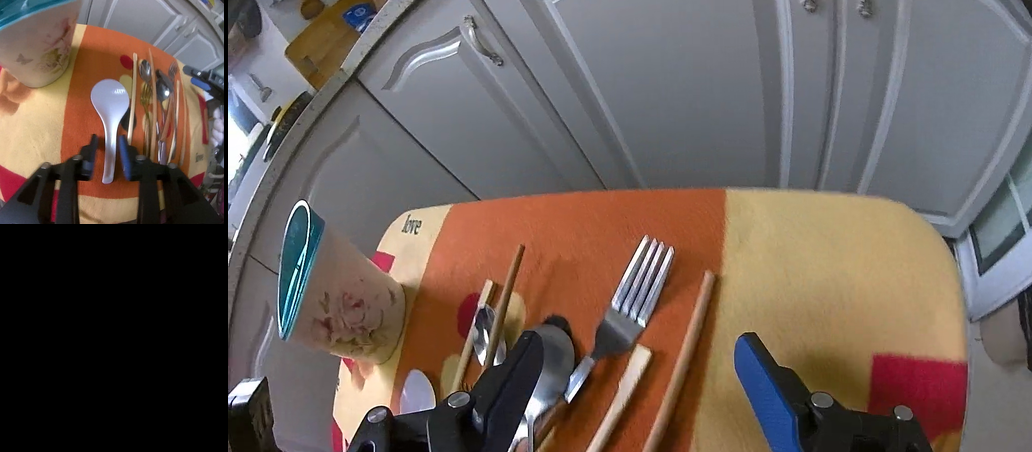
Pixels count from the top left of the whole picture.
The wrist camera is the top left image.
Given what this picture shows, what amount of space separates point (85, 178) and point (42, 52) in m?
0.12

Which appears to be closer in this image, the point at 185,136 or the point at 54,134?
the point at 54,134

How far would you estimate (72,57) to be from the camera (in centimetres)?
15.3

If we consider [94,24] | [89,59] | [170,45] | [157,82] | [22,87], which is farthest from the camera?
[170,45]

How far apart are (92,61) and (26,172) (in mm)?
199

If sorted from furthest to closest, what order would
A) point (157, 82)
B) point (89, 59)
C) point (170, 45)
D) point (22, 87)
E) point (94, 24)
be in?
point (170, 45), point (94, 24), point (157, 82), point (89, 59), point (22, 87)

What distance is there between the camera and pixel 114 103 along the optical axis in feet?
0.47

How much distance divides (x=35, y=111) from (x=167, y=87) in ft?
0.75

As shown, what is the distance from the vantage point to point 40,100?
123 millimetres

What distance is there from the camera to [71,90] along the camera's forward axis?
0.460ft

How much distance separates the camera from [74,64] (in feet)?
0.50

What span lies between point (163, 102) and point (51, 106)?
189mm

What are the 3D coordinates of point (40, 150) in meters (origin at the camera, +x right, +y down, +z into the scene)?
(-0.091, 0.049, 0.108)

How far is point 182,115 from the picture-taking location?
0.660 ft

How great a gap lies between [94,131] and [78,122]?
25 mm

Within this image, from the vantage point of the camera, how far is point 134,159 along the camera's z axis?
3.16 inches

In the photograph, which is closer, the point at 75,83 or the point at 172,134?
the point at 75,83

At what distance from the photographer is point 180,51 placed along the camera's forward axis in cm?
48.0

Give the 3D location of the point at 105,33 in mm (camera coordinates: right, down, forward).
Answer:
(-14, -180, 193)

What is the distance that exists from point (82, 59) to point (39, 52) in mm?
96

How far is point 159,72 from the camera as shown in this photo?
19.3cm

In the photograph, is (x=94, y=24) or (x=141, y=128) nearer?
(x=141, y=128)

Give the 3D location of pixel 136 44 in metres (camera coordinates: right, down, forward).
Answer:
(0.060, -0.161, 0.213)
